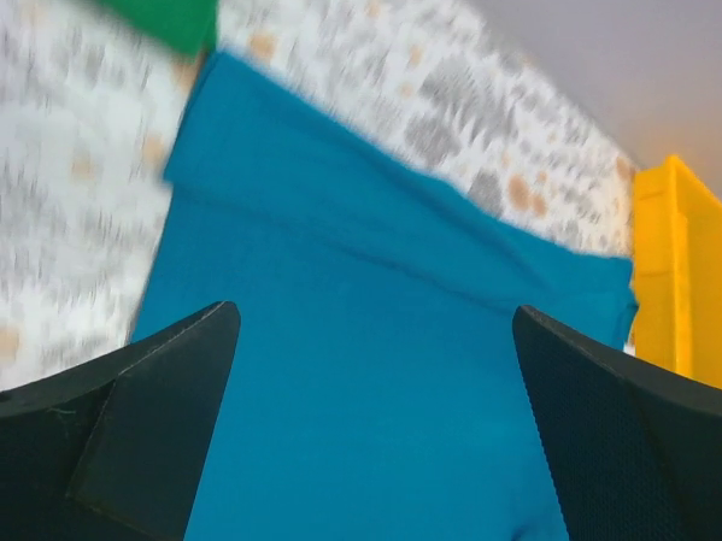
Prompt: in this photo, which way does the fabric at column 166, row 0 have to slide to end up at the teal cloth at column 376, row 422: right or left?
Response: right

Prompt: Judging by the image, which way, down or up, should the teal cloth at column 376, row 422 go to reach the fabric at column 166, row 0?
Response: up

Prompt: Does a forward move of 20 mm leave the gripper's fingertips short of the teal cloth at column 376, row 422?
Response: Yes.

